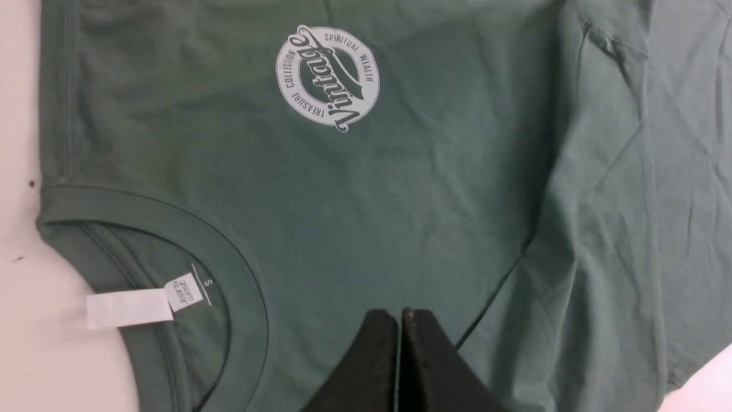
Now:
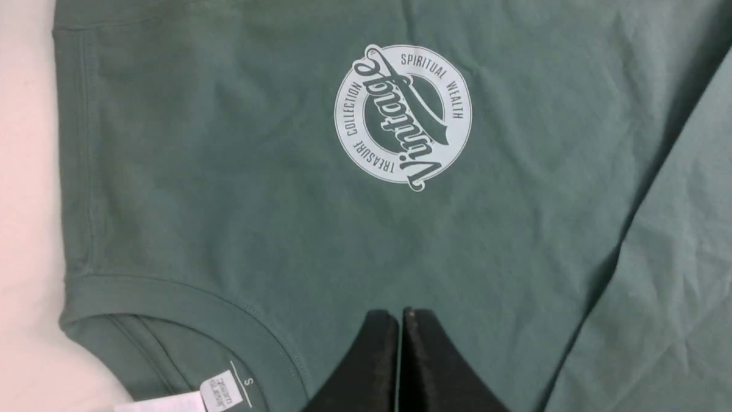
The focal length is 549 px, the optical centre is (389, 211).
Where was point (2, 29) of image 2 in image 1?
out of view
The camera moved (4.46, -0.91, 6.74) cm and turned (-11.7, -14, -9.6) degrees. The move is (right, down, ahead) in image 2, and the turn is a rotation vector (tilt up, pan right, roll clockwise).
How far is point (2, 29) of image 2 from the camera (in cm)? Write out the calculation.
Match in image 1: out of view, so can't triangulate
Depth by eye ≈ 30.5 cm
